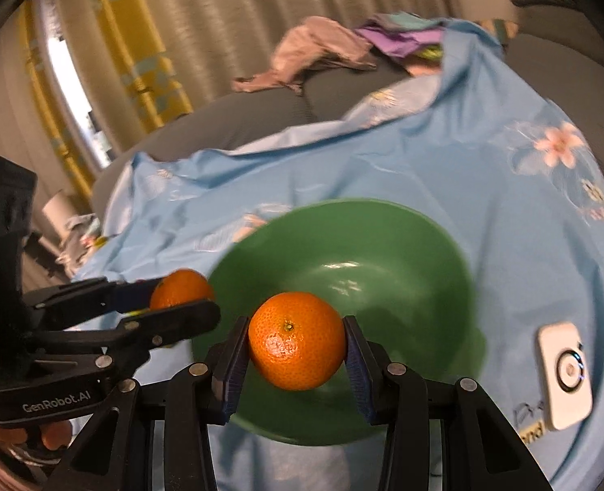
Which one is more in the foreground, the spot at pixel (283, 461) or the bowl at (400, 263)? the spot at pixel (283, 461)
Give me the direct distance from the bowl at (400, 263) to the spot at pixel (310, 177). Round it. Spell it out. twenty-eight centimetres
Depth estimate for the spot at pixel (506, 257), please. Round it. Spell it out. twenty-one centimetres
